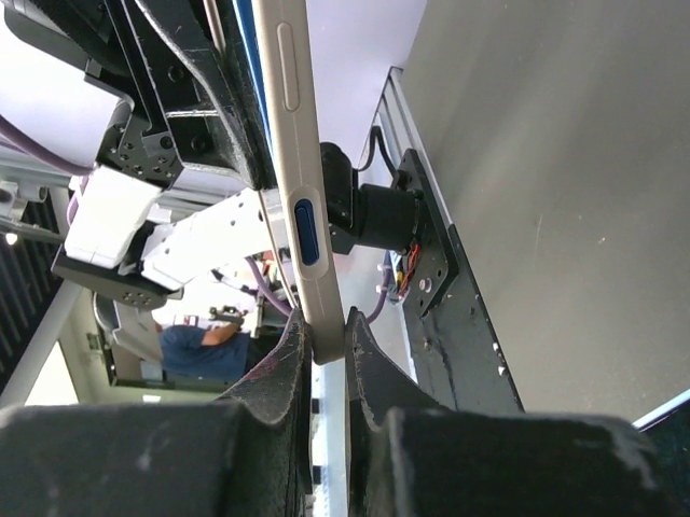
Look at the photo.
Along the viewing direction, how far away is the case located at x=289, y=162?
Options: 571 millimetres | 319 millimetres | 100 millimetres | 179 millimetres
100 millimetres
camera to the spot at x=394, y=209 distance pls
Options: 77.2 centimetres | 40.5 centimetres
40.5 centimetres
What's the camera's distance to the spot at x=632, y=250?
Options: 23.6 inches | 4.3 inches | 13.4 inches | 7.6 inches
7.6 inches
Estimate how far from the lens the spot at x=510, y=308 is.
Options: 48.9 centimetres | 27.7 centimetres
27.7 centimetres
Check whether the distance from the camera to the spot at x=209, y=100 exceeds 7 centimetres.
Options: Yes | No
Yes
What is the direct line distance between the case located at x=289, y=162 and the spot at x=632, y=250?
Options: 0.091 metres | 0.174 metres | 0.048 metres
0.174 metres
